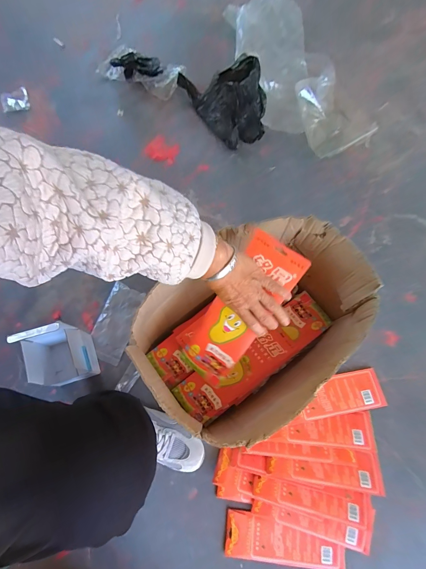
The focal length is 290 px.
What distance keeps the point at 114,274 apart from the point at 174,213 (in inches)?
3.26

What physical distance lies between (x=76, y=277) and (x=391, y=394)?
81.9cm

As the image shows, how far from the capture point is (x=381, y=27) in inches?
47.22

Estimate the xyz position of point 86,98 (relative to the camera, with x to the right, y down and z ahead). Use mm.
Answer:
(-412, -570, 988)

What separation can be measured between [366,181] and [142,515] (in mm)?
1039

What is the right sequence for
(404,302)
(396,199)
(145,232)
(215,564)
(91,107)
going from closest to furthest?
(145,232), (215,564), (404,302), (396,199), (91,107)

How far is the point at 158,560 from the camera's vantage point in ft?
1.684

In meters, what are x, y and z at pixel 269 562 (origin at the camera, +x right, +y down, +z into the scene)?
(0.114, 0.570, 0.515)

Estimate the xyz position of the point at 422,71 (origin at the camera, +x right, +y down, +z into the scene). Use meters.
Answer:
(0.663, -0.662, 1.110)

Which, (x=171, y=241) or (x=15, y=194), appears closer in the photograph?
(x=15, y=194)

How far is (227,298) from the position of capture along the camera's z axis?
1.356 ft

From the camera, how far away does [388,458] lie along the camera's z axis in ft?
2.066

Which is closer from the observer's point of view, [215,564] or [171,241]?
[171,241]

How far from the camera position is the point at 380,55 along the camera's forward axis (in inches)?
44.81

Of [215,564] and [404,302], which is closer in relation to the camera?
[215,564]

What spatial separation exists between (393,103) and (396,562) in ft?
4.053

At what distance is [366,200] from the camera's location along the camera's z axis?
2.902 feet

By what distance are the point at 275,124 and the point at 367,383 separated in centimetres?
77.8

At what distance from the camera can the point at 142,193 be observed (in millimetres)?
259

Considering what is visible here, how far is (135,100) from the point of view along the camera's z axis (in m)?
0.969

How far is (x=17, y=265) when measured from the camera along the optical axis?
188 millimetres

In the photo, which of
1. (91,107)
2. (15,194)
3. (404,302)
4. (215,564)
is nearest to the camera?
(15,194)

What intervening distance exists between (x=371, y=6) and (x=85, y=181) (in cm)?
149.0
